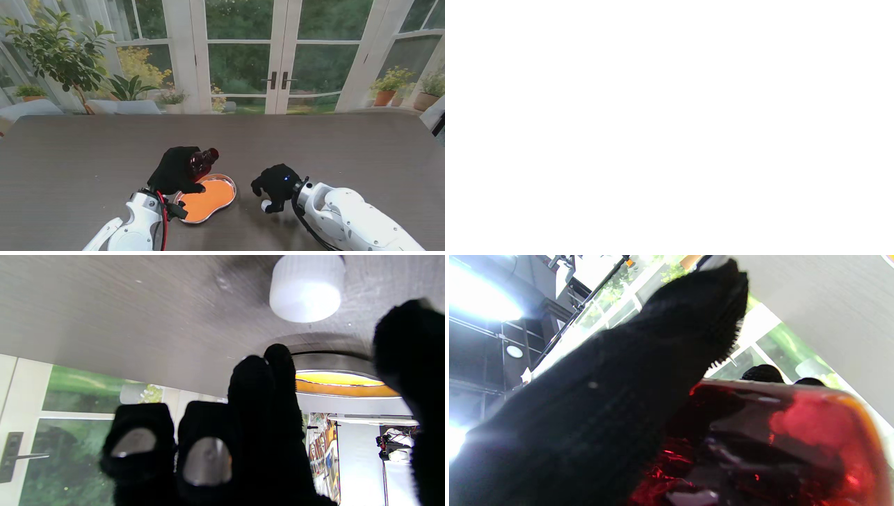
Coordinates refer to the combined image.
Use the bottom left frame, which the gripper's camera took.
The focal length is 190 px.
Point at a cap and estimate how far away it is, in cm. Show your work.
Position in the image: (306, 288)
Edges: (270, 289), (343, 289)
Apparent size = 343 - 270 = 73 px
Physical size ≈ 3.0 cm
Distance from the camera = focal length * physical size / apparent size = 190 * 3.0 / 73 = 7.8 cm
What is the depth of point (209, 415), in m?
0.074
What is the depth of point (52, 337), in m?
0.192
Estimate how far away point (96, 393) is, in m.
0.375
